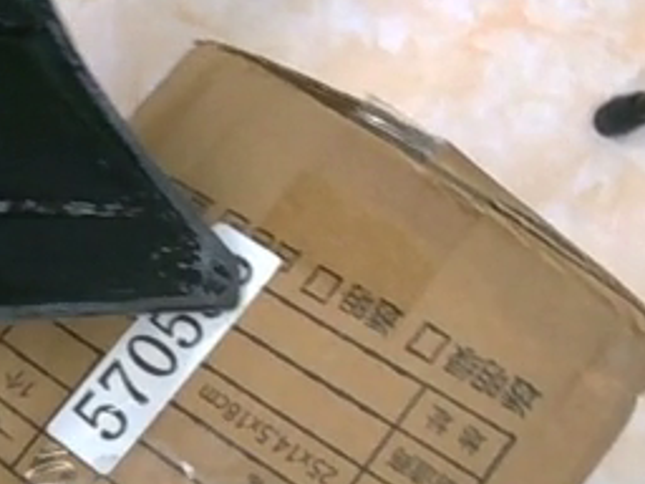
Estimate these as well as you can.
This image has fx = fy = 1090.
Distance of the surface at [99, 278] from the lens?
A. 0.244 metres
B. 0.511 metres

A

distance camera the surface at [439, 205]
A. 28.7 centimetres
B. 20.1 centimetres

A

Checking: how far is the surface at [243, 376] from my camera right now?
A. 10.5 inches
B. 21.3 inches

A

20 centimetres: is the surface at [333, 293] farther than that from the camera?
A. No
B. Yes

B

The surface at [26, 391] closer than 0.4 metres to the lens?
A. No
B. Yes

B

